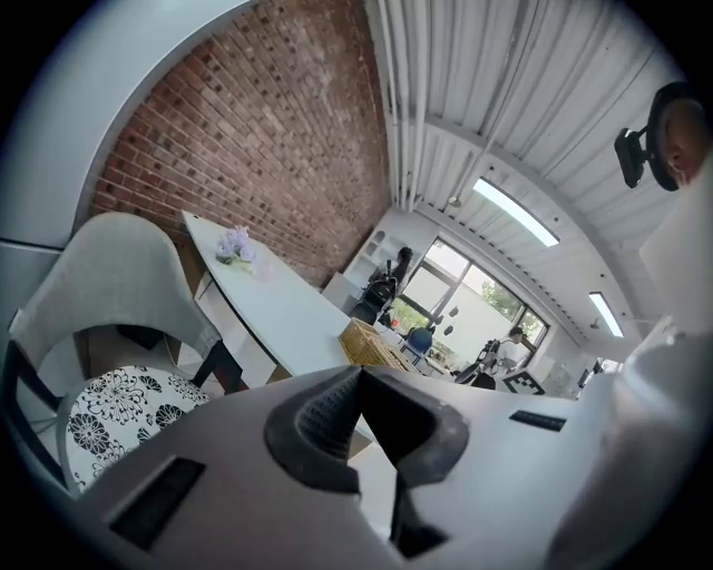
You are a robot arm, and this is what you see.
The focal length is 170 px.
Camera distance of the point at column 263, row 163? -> About 35.1 inches.
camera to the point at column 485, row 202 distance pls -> About 83.2 inches.
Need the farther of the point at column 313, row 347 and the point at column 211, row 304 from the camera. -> The point at column 211, row 304.
